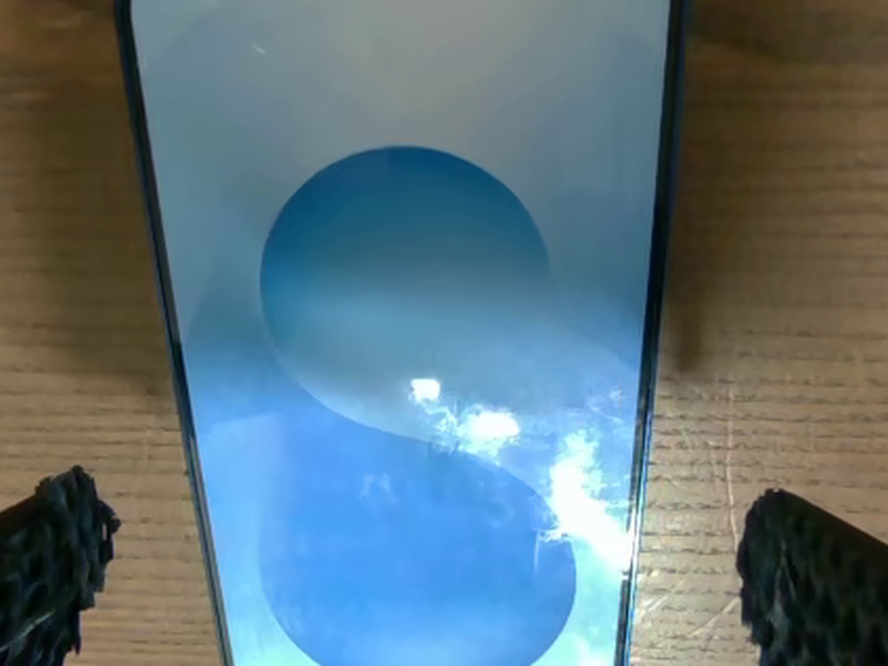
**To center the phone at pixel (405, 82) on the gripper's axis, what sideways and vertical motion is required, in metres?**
Move the gripper 0.001 m left and 0.057 m up.

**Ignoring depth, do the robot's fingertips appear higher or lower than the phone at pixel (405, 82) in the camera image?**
In the camera image, the robot's fingertips appear lower than the phone at pixel (405, 82).

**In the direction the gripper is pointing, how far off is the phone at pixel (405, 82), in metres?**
About 0.023 m, forward only.

